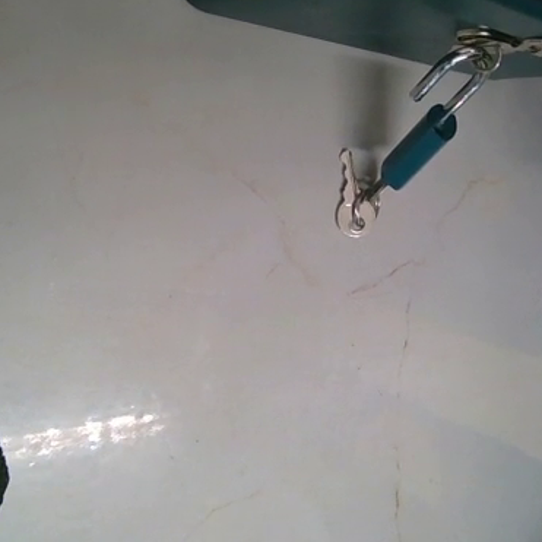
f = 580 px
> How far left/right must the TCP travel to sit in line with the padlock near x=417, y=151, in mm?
right: 44
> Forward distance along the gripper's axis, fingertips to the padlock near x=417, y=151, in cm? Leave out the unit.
11.4
